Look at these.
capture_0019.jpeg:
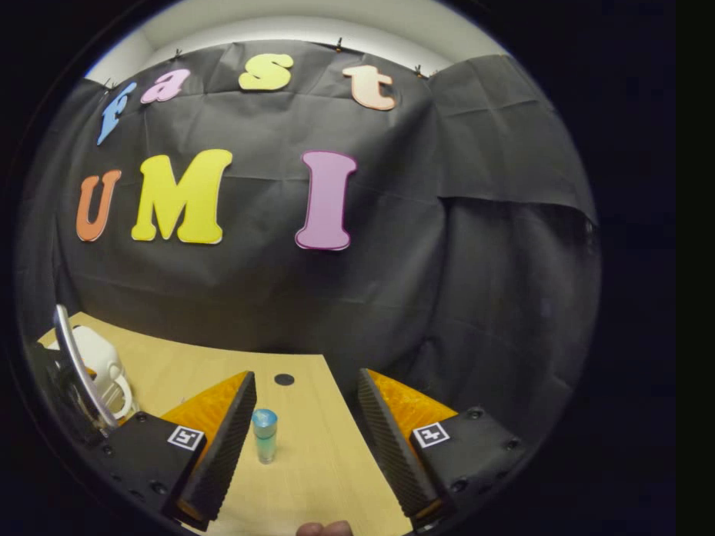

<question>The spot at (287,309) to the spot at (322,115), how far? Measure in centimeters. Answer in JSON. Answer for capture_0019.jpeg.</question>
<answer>{"answer_cm": 75.0}</answer>
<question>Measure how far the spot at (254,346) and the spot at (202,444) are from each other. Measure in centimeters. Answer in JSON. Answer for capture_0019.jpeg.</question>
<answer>{"answer_cm": 77.3}</answer>
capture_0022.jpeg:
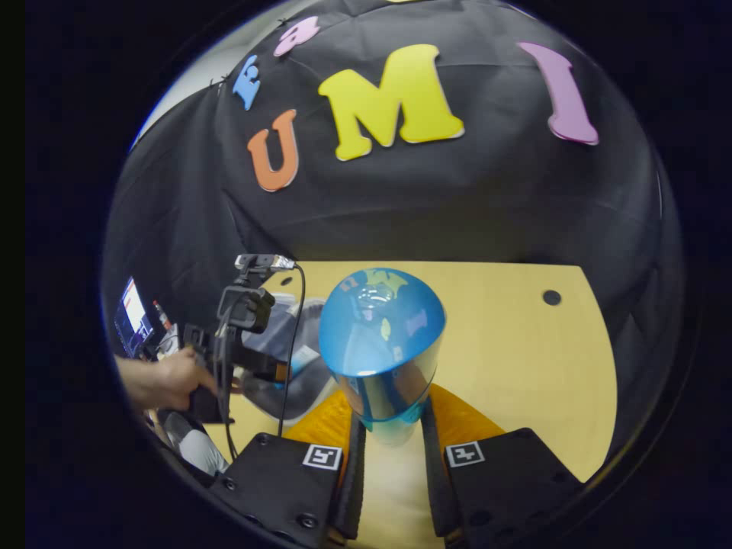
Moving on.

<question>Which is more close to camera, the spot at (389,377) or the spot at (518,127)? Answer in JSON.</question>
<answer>{"answer": "spot at (389,377)"}</answer>
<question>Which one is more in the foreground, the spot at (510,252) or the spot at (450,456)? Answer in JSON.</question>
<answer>{"answer": "spot at (450,456)"}</answer>
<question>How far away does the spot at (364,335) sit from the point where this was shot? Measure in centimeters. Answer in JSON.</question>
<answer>{"answer_cm": 6.5}</answer>
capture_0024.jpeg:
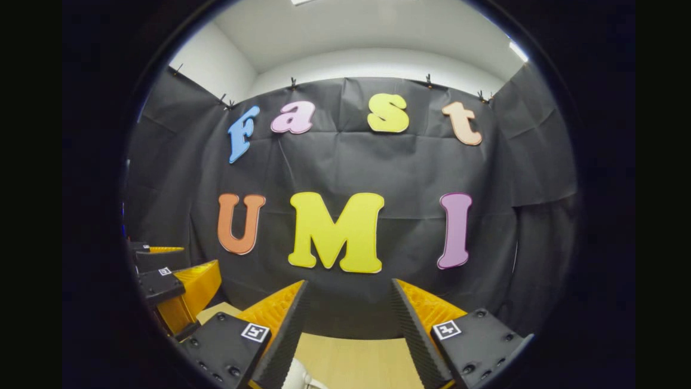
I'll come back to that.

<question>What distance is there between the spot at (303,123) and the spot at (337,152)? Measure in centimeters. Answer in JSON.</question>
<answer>{"answer_cm": 25.4}</answer>
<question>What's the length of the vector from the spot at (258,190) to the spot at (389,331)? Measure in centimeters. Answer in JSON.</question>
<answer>{"answer_cm": 93.9}</answer>
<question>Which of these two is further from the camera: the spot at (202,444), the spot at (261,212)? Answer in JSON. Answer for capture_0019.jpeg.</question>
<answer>{"answer": "spot at (261,212)"}</answer>
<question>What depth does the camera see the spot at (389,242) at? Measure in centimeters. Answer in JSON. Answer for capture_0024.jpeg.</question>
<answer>{"answer_cm": 68.9}</answer>
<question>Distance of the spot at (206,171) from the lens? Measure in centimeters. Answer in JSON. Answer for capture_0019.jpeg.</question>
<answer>{"answer_cm": 62.4}</answer>
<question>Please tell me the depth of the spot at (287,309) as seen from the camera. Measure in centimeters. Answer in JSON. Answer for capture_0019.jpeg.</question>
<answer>{"answer_cm": 75.4}</answer>
